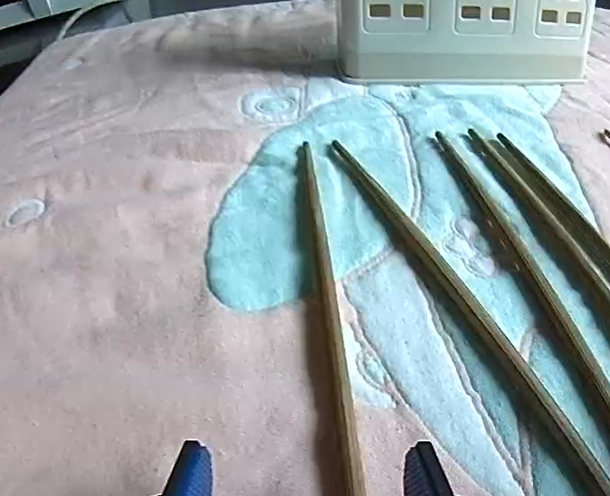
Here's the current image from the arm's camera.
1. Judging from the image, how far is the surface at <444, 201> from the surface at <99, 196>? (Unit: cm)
17.5
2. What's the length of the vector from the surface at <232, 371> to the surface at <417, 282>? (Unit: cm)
8.1
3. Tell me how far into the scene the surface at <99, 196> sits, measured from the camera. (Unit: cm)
27.8
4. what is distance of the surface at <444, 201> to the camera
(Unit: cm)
25.7
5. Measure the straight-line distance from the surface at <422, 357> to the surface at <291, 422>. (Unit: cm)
5.2
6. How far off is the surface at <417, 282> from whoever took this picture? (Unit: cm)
21.5
